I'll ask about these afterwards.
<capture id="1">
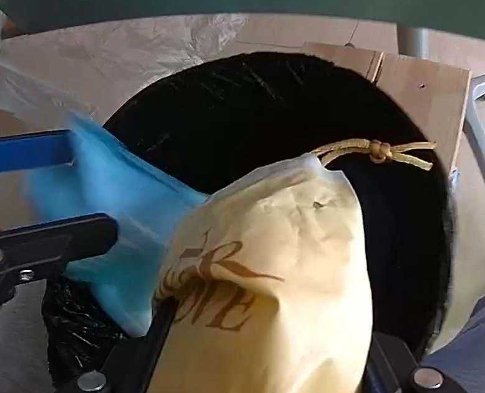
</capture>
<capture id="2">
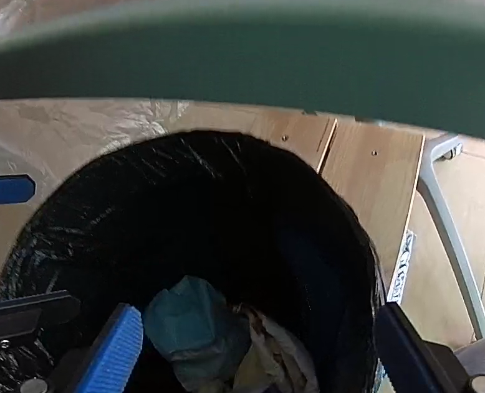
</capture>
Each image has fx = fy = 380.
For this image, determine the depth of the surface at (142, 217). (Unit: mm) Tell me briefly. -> Somewhere near 274 mm.
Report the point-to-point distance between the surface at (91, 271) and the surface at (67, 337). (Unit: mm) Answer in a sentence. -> My estimate is 54 mm.
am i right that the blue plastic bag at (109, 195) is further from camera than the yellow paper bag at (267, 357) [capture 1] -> yes
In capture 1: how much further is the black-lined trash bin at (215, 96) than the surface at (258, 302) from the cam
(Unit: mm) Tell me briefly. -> Around 168 mm, I think.
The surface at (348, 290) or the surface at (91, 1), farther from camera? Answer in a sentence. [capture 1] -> The surface at (91, 1) is further away.
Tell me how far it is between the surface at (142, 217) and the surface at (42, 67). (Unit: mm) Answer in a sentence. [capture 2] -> It comes to 149 mm.
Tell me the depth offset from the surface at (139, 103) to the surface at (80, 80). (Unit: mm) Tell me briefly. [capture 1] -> 236 mm more distance.
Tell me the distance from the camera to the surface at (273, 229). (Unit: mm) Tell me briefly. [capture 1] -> Maybe 91 mm.
